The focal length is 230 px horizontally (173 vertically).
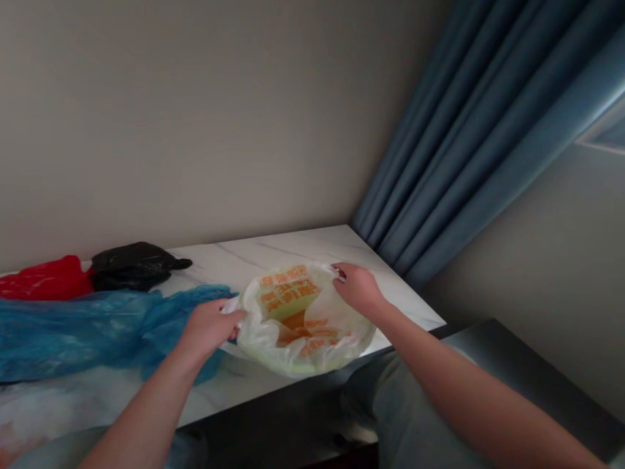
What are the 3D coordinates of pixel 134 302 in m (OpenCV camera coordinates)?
(-0.398, 0.201, 0.503)

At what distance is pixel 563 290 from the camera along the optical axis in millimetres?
547

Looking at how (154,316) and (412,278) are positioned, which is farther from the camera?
(412,278)

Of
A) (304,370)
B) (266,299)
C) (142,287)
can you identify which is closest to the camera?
(304,370)

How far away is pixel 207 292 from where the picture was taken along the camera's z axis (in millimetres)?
614

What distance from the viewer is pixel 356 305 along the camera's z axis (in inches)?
15.57

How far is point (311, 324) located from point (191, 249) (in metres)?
0.573

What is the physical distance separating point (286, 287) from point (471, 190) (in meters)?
0.528

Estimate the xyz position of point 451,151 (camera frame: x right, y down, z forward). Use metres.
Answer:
(0.321, -0.255, 0.541)

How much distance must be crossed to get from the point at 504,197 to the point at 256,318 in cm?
59.9

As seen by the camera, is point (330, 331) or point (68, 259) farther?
point (68, 259)

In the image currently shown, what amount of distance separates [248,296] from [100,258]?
45.1 cm

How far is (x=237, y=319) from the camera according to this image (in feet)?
1.208

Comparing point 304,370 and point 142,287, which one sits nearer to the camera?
point 304,370

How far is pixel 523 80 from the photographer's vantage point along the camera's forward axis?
0.399 metres

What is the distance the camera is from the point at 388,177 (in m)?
0.731

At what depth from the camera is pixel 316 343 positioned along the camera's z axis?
377 millimetres

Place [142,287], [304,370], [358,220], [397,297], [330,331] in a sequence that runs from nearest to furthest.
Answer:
[304,370] < [330,331] < [142,287] < [397,297] < [358,220]

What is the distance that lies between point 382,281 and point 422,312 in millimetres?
164

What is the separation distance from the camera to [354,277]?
1.366 ft

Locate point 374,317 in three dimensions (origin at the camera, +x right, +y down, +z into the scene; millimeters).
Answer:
(101, 180, 373)

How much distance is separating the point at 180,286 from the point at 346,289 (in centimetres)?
49.8

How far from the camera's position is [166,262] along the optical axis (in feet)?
1.992
